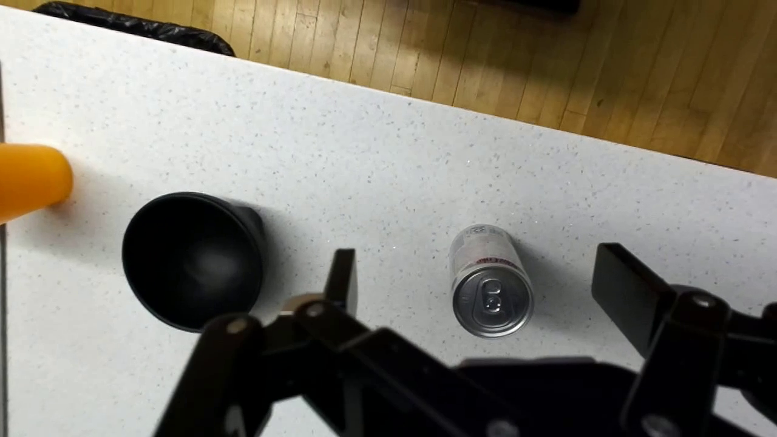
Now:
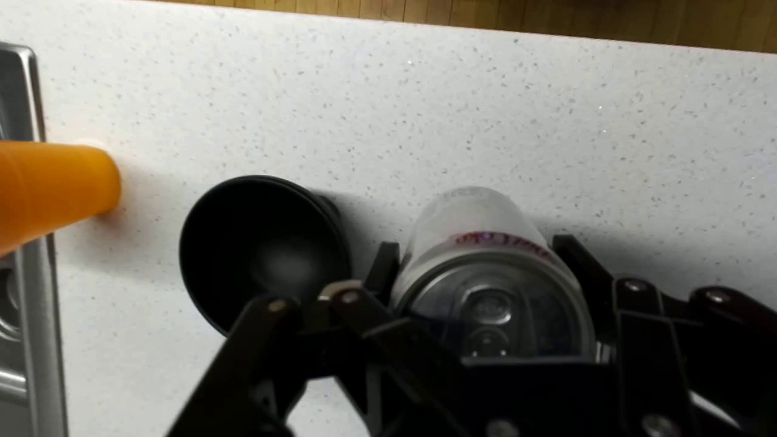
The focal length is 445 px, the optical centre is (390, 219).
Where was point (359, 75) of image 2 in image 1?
[285, 114]
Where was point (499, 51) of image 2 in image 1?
[396, 111]
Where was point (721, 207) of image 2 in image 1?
[548, 245]
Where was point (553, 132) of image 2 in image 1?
[432, 177]
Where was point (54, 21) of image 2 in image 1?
[19, 33]
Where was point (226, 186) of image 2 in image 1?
[167, 198]
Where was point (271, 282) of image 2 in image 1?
[201, 274]
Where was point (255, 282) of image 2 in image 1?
[187, 274]
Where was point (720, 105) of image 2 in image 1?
[550, 171]
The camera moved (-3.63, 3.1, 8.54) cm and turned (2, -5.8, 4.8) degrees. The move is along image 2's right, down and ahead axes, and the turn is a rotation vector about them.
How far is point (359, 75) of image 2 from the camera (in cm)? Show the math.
In image 1: (285, 114)
Lens distortion: small
Corrected for the turn = (285, 114) rotated by (-2, 5.8, -4.8) degrees = (325, 139)
Parallax in y = 139 - 75 = 64 px
Pixels from centre = 139 - 219 = -80 px
Depth = (focal length * move down - pixels from centre * move ahead) / parallax = (445 * 3.1 - (-80) * 8.54) / 64 = (1379.5 - (-683.2)) / 64 = 2062.7 / 64 = 32.2 cm
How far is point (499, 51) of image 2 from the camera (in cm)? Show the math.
In image 1: (396, 111)
Lens distortion: small
Corrected for the turn = (396, 111) rotated by (-2, 5.8, -4.8) degrees = (433, 125)
Parallax in y = 125 - 51 = 74 px
Pixels from centre = 125 - 219 = -94 px
Depth = (focal length * move down - pixels from centre * move ahead) / parallax = (445 * 3.1 - (-94) * 8.54) / 74 = (1379.5 - (-802.76)) / 74 = 2182.26 / 74 = 29.5 cm
